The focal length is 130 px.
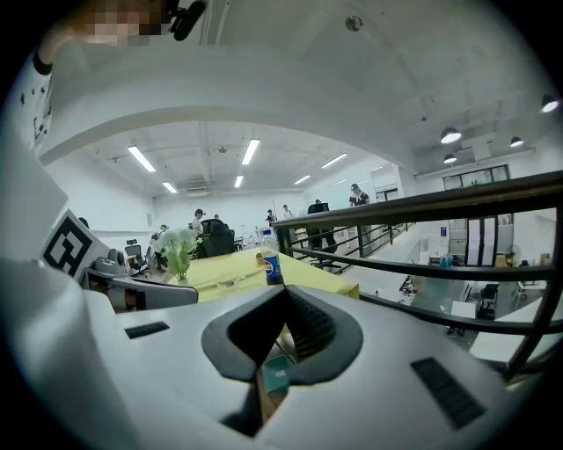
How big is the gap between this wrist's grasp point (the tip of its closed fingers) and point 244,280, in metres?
0.572

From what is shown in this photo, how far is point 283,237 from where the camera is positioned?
1138 millimetres

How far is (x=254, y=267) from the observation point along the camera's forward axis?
2.544 ft

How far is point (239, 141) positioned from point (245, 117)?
271.5 centimetres

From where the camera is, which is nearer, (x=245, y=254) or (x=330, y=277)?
(x=330, y=277)

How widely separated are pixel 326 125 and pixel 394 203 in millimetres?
1804

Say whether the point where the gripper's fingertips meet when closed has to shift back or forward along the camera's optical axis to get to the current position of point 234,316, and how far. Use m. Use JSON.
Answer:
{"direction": "back", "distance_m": 0.052}

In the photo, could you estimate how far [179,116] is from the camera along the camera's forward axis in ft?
2.896

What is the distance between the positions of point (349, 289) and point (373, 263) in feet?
0.547

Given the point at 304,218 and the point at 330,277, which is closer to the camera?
the point at 330,277

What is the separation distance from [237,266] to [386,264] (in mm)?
838

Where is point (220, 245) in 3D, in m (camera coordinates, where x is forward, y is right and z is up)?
(1.321, -0.706, -0.283)

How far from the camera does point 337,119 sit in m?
1.661

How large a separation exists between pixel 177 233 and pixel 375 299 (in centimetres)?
80.2

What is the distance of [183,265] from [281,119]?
1678 mm

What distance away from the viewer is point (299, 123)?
145.4 centimetres

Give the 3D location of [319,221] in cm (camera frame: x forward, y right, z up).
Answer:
(69.3, 17.8, -0.9)

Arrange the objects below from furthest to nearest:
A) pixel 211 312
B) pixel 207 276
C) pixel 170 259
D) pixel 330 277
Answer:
pixel 207 276 > pixel 330 277 > pixel 170 259 > pixel 211 312

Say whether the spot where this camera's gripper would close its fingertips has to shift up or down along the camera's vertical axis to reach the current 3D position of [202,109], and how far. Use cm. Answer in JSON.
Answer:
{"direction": "up", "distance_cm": 109.8}

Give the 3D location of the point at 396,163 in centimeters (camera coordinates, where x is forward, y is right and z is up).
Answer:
(314.9, 331.6, 167.2)

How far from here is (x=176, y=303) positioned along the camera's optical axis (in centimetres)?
11.5

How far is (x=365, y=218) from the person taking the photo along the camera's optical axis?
0.463 m

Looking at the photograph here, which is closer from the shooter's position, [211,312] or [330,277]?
[211,312]

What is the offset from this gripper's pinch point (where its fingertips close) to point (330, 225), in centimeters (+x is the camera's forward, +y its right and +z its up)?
(53.8, 22.7, 2.2)

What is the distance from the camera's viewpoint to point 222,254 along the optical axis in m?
1.324

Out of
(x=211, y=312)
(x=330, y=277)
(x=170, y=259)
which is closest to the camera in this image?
(x=211, y=312)

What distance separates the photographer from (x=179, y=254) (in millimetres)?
336
